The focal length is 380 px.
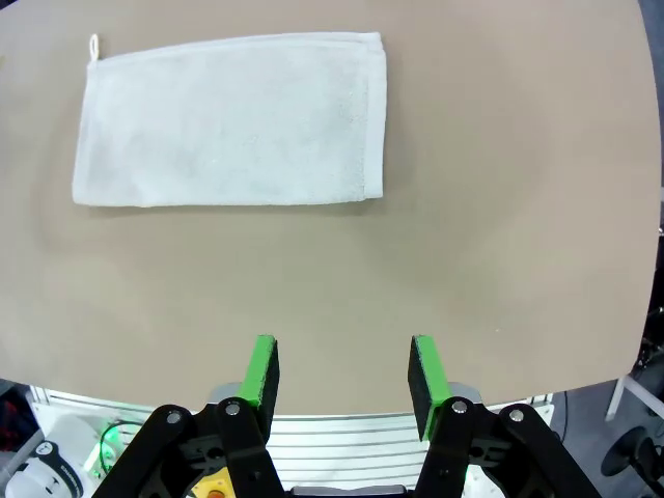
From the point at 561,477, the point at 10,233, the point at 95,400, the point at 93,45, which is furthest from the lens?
the point at 95,400

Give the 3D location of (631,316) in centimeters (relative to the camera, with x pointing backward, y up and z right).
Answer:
(-40.9, -8.4, 42.2)

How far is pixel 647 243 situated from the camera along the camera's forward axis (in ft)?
1.272

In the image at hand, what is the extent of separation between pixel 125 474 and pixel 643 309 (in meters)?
0.602

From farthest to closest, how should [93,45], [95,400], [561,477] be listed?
1. [95,400]
2. [93,45]
3. [561,477]

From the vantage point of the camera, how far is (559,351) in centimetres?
41.6

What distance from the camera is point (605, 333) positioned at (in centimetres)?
41.3

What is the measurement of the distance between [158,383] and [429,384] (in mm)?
415

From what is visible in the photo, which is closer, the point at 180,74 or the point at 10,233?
the point at 180,74

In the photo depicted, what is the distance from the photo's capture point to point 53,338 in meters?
0.409

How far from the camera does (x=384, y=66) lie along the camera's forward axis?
0.348 metres

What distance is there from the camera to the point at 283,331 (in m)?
0.405

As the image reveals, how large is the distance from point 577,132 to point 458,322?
26.9cm

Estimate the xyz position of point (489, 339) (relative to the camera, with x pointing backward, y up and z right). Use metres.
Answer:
(-0.410, -0.097, 0.183)

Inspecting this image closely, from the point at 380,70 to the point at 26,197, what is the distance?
46.3cm

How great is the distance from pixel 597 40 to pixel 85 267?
70.2 centimetres

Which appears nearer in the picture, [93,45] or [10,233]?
[93,45]

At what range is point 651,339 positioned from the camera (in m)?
1.290

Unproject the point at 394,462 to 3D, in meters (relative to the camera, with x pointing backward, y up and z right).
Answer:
(-0.609, -0.372, 0.112)

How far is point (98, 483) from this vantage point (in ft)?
1.749

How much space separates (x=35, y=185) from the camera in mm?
368

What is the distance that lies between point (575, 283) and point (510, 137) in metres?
0.197

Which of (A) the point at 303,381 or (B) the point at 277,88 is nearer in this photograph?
(B) the point at 277,88
